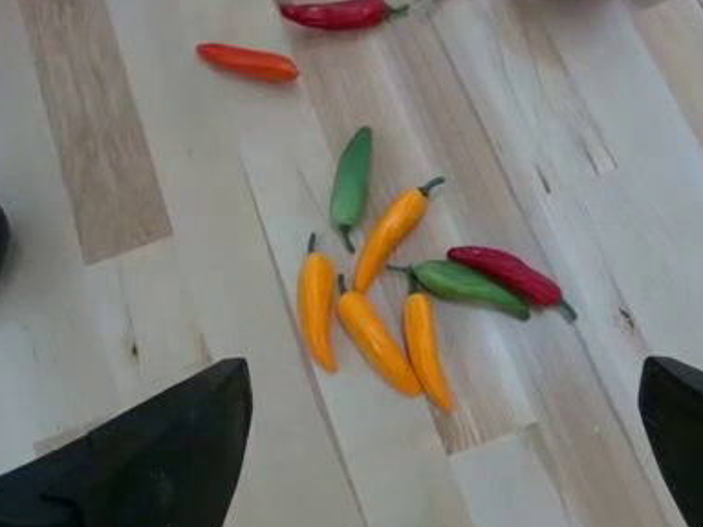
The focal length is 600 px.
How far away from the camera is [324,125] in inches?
12.20

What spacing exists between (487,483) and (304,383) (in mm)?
93

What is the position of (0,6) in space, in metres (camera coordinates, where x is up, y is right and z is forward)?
(0.144, -0.195, 0.349)

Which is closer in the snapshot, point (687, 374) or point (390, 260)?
point (687, 374)

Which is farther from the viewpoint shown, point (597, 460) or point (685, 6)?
point (685, 6)

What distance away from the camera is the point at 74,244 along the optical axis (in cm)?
30.5

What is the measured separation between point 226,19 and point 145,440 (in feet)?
1.001

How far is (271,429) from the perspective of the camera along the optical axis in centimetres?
27.1

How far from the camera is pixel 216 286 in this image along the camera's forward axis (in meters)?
0.292

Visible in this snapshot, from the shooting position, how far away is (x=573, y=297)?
0.273 meters

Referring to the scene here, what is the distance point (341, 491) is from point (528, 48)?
241 mm

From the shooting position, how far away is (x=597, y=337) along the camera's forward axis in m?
0.267

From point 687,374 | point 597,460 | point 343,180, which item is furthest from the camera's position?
point 343,180

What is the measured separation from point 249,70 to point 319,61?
3.7 centimetres

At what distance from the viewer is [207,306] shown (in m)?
0.290

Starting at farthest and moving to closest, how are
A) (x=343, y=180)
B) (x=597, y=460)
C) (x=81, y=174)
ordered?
(x=81, y=174)
(x=343, y=180)
(x=597, y=460)

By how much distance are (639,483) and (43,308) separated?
290 mm

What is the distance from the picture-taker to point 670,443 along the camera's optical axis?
9.3 cm

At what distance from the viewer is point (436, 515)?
9.98 inches

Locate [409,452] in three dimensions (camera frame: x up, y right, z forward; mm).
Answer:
(-85, 26, 262)

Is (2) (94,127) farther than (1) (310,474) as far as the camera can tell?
Yes

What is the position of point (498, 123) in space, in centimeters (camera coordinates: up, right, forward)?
(7.1, 7.5, 30.1)

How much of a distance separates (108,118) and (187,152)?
0.160 feet
